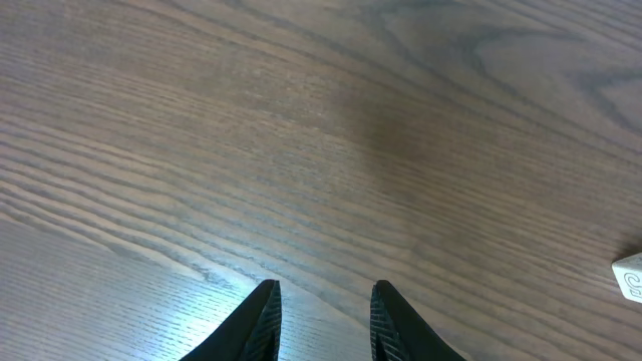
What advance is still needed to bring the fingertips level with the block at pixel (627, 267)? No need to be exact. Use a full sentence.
The fingertips would draw even with the block at pixel (627, 267) after a forward move of 13cm.
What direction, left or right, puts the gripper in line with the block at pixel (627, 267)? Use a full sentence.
The side of the gripper that the block at pixel (627, 267) is on is the right.
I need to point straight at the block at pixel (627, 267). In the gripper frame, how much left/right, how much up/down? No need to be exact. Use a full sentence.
The sideways and vertical offset from the gripper's axis to the block at pixel (627, 267) is 24cm to the right and 10cm down.
